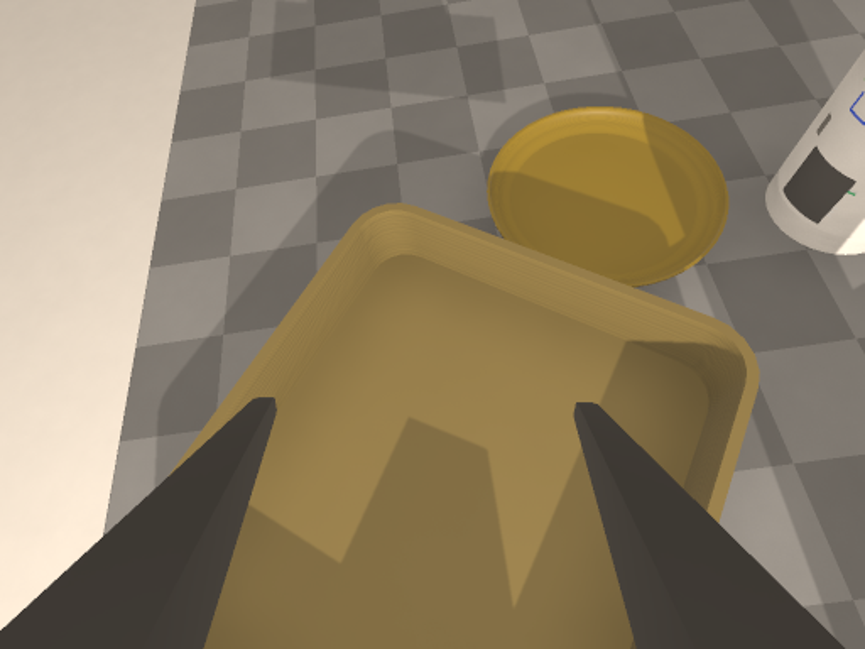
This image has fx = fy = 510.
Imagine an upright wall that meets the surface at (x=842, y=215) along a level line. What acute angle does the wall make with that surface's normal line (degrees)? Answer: 90°.
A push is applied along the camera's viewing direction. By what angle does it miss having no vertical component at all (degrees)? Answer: 63°.
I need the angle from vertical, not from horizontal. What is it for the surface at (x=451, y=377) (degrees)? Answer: 90°.
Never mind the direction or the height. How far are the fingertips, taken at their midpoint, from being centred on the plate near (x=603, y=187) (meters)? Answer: 0.198 metres.
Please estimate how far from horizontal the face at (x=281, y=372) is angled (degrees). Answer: 90°.
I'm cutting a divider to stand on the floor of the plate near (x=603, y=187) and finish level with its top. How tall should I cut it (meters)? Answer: 0.009 metres.
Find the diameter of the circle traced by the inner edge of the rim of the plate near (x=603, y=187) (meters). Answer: 0.140 metres.
